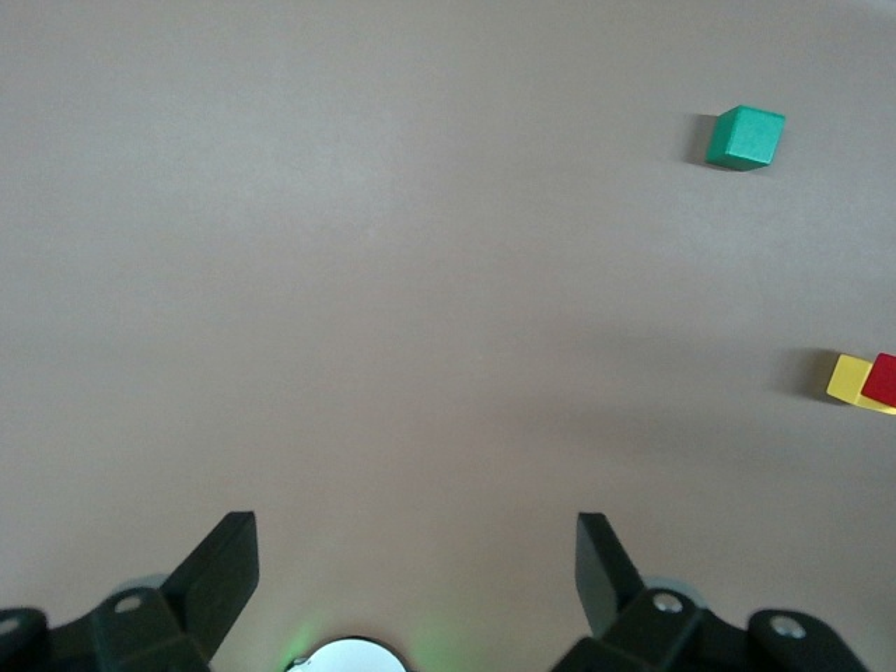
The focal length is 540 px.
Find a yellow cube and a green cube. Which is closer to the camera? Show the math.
Yellow cube: at (850, 371), depth ≈ 61.4 cm
Green cube: at (748, 132), depth ≈ 54.1 cm
Depths: 54.1 < 61.4
Answer: green cube
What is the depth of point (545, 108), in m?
0.59
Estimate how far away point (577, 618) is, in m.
0.70
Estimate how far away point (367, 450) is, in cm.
66.9
